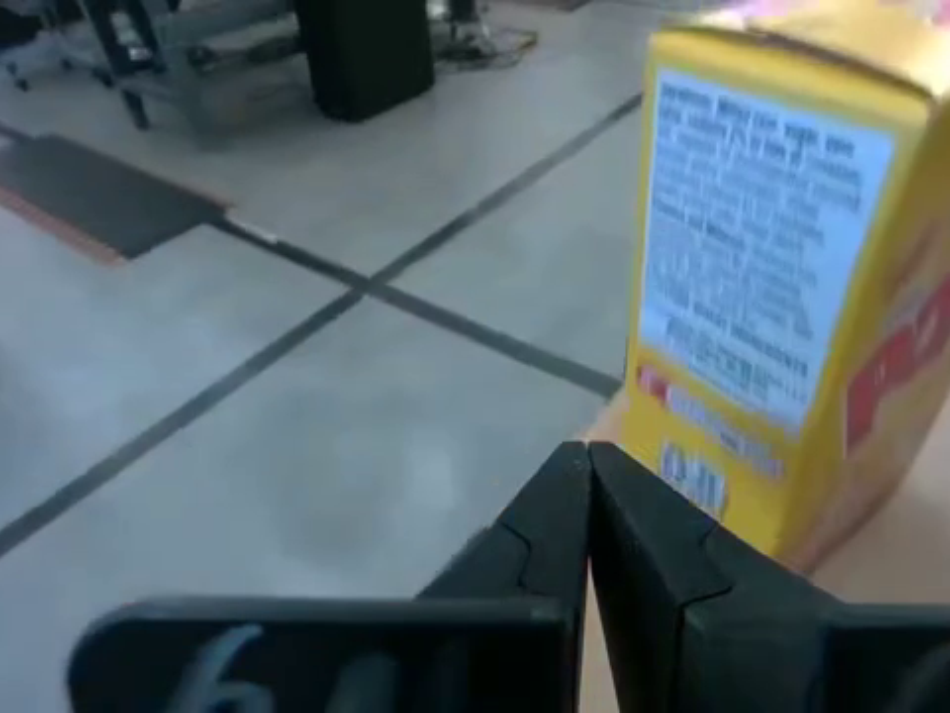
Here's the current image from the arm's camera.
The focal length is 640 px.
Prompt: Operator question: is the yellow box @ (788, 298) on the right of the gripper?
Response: yes

